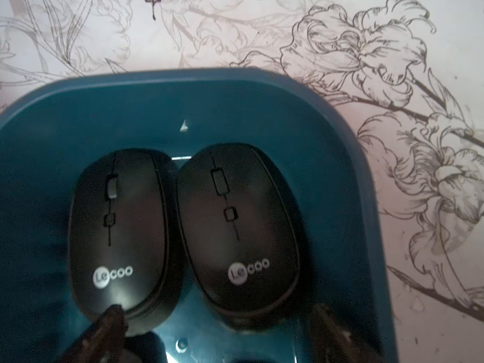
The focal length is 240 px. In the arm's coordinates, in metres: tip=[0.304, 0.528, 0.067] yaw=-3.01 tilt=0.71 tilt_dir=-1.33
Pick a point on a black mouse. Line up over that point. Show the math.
Black mouse: at (126, 259)
Spot straight below the gripper: (222, 306)
Error right in the image ≈ -0.049 m
Error up in the image ≈ 0.021 m
Image right, in the arm's axes = (cos(yaw), sin(yaw)) = (cos(-3.01), sin(-3.01)) = (-0.991, -0.131)
Image up, in the arm's axes = (-sin(yaw), cos(yaw)) = (0.131, -0.991)
Move = error right · image right + error up · image up = -0.049 · (-0.991, -0.131) + 0.021 · (0.131, -0.991) = (0.051, -0.014) m
New position = tip + move = (0.304, 0.528) + (0.051, -0.014) = (0.355, 0.514) m
Length of the move = √(0.051² + (-0.014)²) = 0.053 m
Lined up before the move (within 0.02 m)? 0.053 ≥ 0.02, so no
